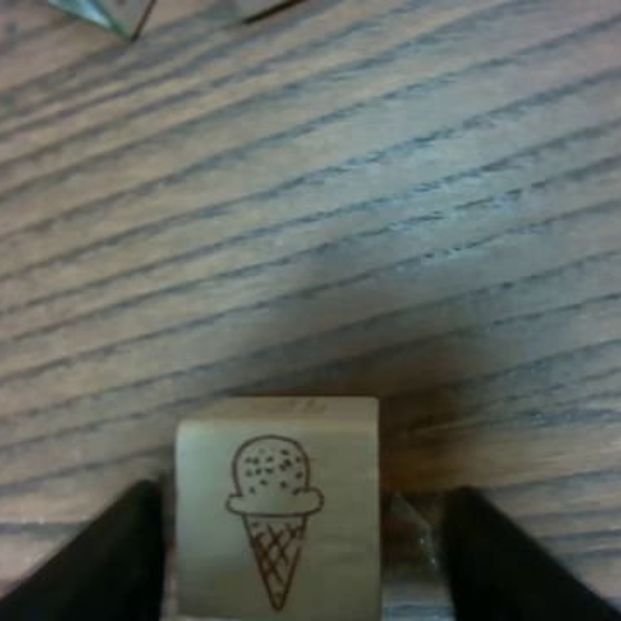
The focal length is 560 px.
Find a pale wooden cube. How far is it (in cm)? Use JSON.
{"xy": [276, 454], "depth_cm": 7.9}
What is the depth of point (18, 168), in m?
0.121
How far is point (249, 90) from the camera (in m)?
0.116
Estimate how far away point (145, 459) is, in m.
0.115
